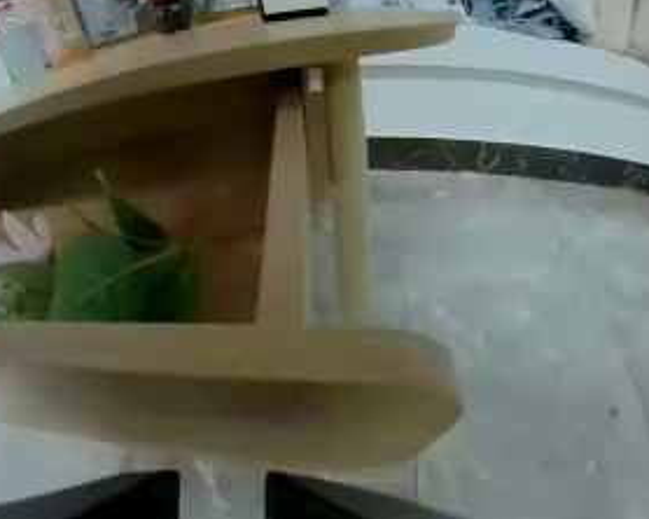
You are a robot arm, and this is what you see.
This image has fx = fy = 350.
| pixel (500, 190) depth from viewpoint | 987 mm. |
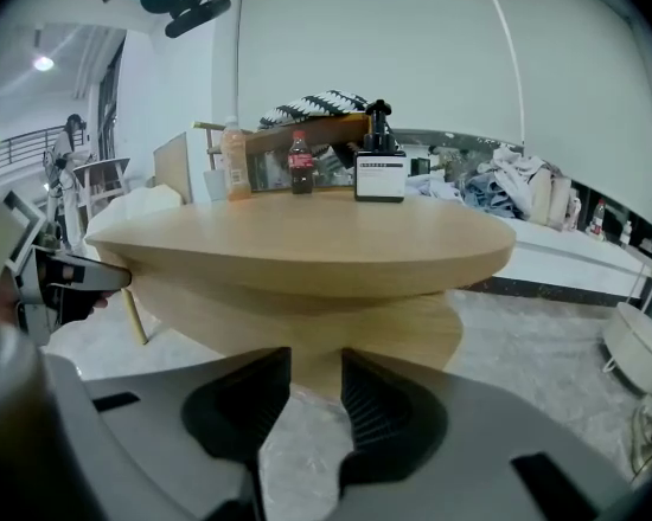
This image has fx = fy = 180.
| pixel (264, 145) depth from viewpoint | 661 mm. |
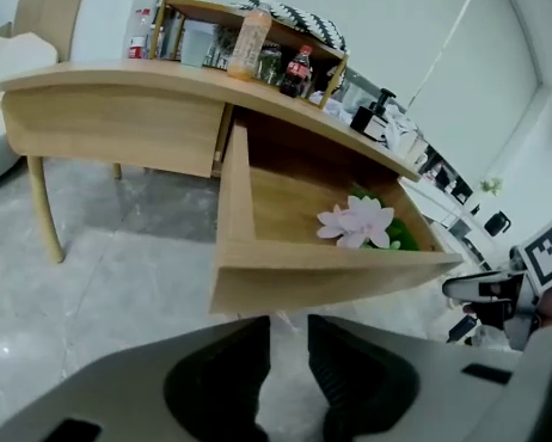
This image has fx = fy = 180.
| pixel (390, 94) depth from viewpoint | 362 mm. |
